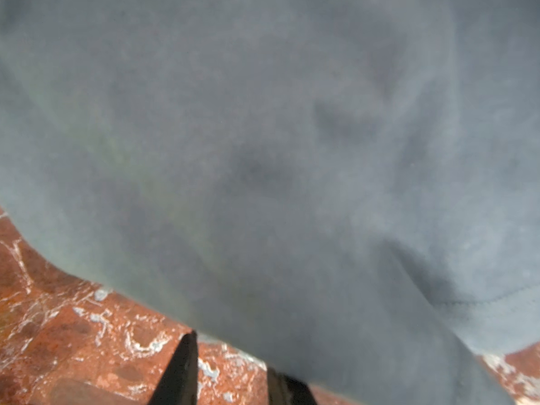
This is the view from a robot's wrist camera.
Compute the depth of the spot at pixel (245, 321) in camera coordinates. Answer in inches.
4.1 in.
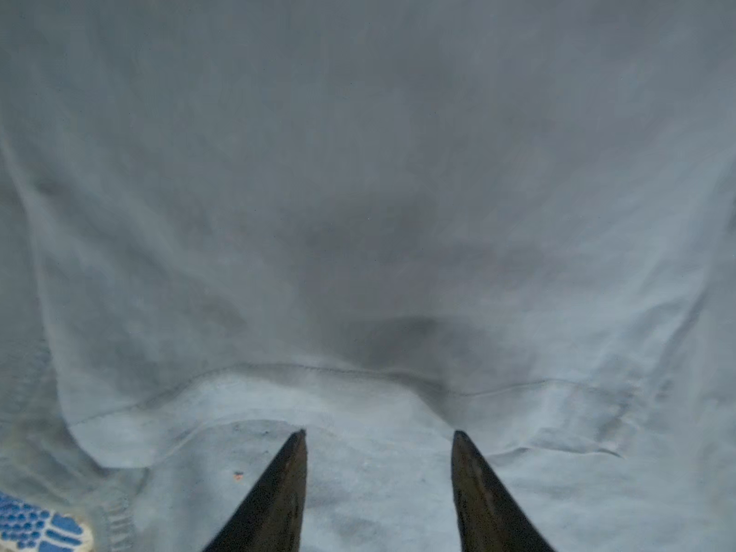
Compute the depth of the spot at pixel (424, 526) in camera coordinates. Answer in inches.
5.5 in.
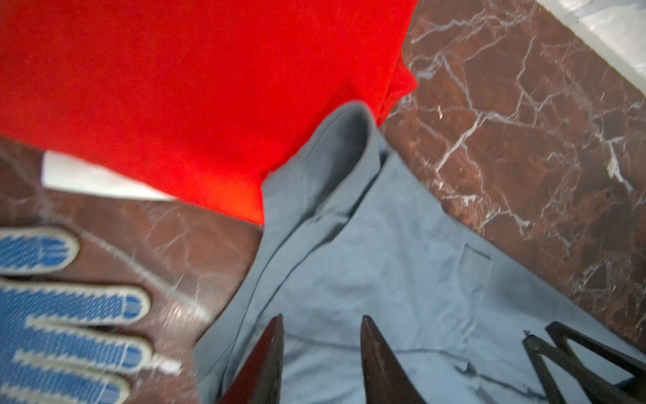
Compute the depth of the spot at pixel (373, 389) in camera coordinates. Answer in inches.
2.9 in.
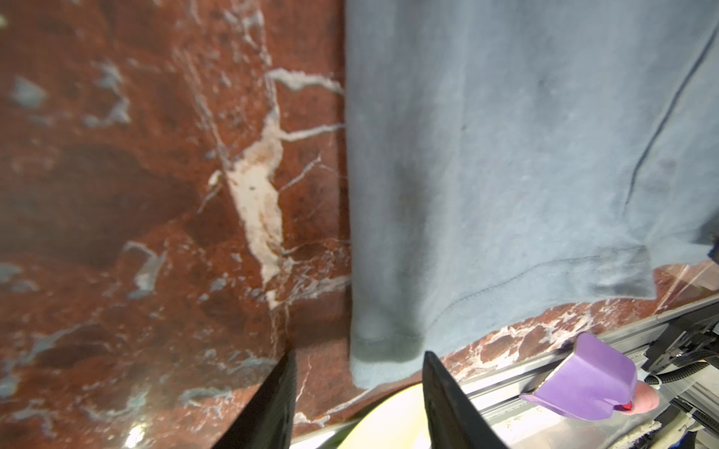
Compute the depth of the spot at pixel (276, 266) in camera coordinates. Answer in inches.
3.0 in.
